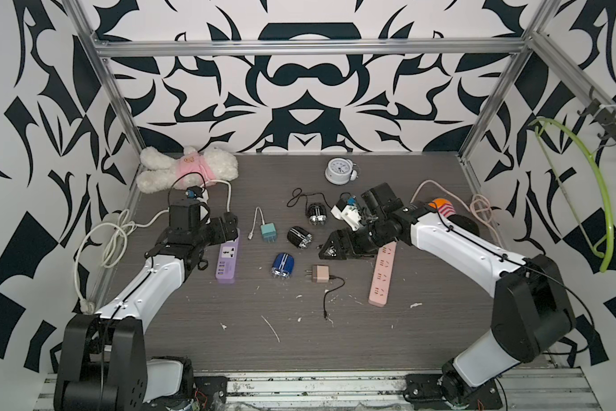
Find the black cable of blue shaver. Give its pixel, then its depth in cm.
(332, 276), 92.1 cm
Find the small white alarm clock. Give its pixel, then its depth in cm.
(339, 171), 112.4 cm
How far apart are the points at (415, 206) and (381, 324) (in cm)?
36.8
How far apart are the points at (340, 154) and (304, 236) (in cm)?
42.0
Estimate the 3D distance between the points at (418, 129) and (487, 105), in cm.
21.8
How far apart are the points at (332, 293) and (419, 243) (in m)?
0.36
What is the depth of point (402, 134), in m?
1.21
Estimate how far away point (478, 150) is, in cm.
120.7
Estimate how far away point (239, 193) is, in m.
1.09
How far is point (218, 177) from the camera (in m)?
1.07
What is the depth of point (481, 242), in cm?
53.5
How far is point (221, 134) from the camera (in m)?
1.20
